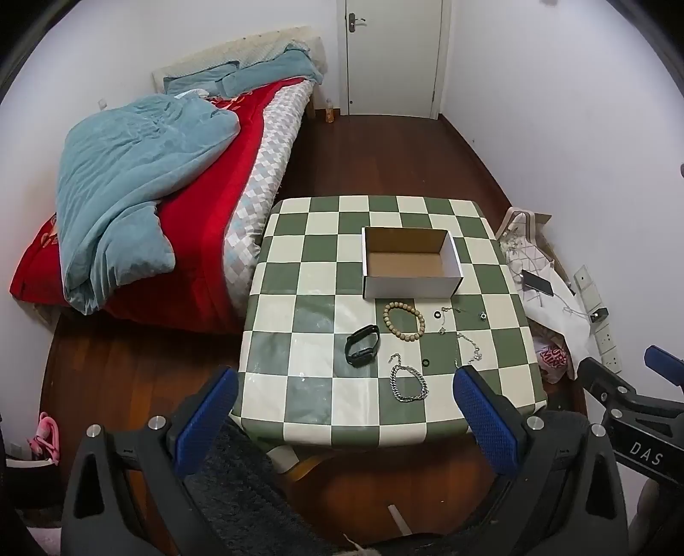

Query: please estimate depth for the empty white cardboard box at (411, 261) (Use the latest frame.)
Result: 527 mm.
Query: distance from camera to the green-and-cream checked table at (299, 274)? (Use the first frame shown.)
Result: 517 mm.
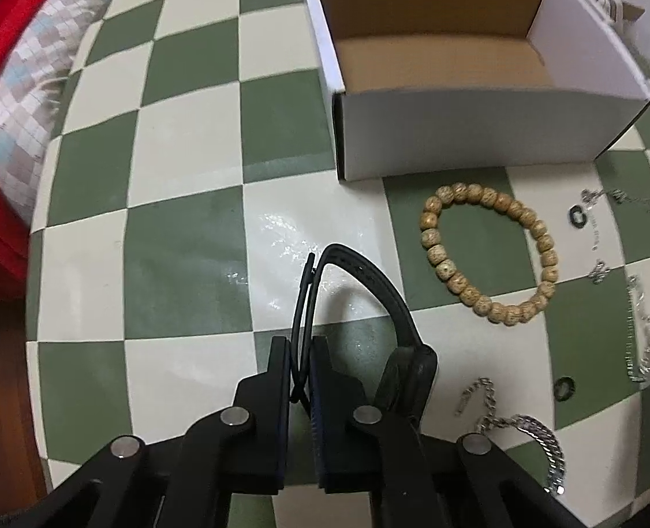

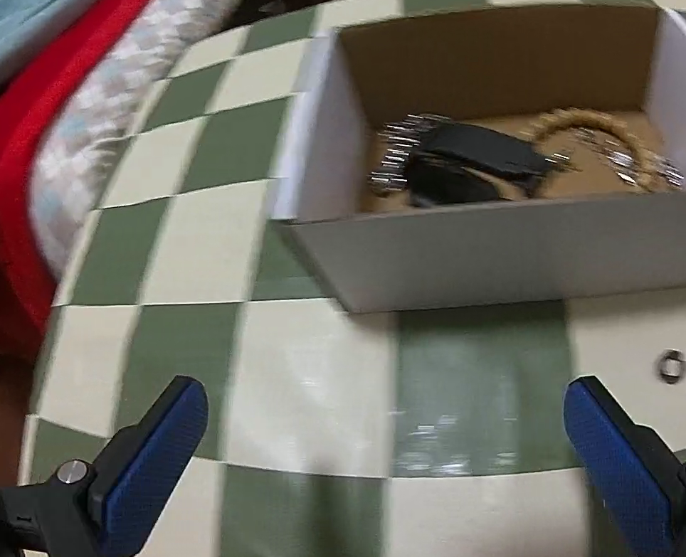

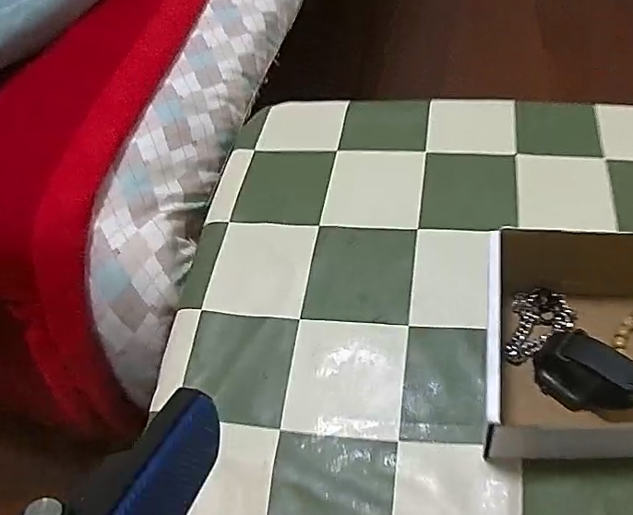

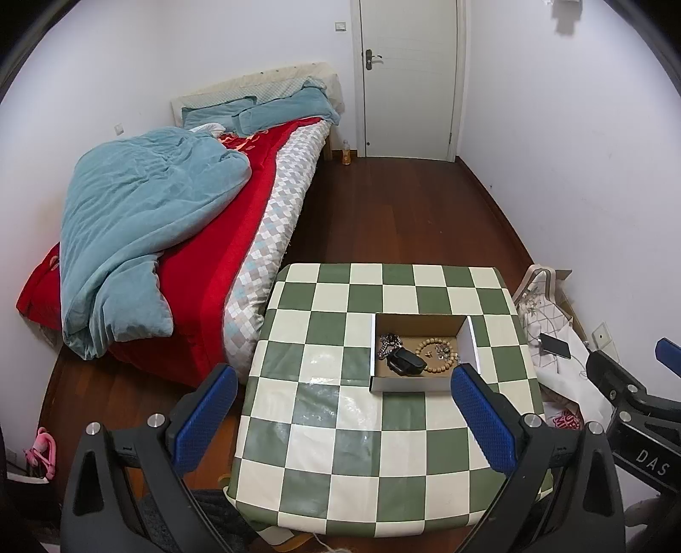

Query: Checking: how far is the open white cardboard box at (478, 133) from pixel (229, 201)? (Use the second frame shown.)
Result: 130 mm.
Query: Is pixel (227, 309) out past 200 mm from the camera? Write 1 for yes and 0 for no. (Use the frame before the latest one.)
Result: 1
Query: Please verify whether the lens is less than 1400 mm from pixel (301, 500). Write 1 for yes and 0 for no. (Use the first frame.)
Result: 1
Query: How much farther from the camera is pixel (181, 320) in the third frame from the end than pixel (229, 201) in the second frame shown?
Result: 36 mm.
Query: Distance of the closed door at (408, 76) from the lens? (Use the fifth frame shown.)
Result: 1536 mm.
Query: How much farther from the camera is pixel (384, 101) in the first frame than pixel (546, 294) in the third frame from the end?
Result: 1730 mm.
